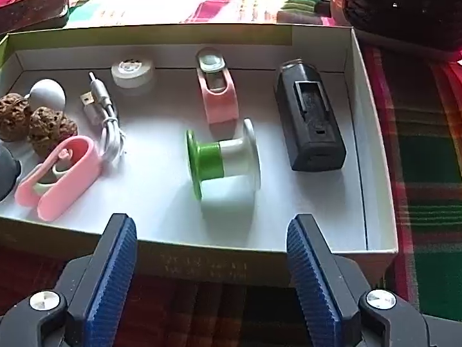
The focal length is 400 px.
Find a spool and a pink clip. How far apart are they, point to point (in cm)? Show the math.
Spool: at (230, 158), depth ≈ 17.4 cm
Pink clip: at (62, 193), depth ≈ 18.5 cm
Gap across the image ≈ 8.4 cm
Depth gap = 18.5 - 17.4 = 1.1 cm
Straight-line distance = sqrt(gap across the image^2 + depth gap^2) = sqrt(8.4^2 + 1.1^2) = 8.5 cm
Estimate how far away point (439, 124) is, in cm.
21.0
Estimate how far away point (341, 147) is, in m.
0.18
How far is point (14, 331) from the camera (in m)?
0.07
